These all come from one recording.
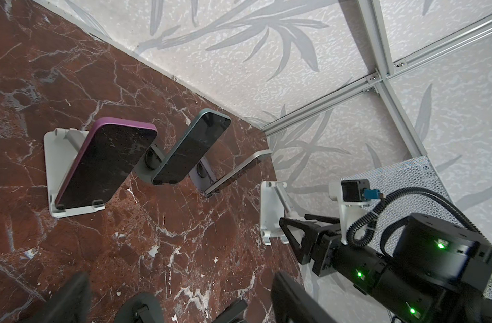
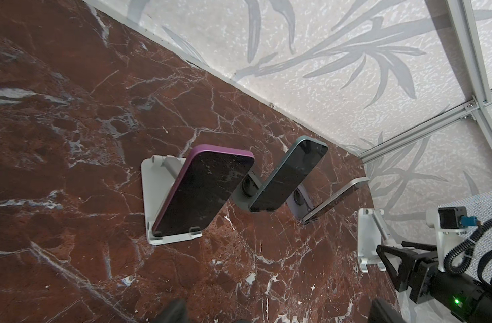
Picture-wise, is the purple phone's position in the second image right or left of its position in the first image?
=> Right.
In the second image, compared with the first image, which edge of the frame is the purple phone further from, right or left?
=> Left.
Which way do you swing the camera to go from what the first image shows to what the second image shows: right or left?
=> Left.
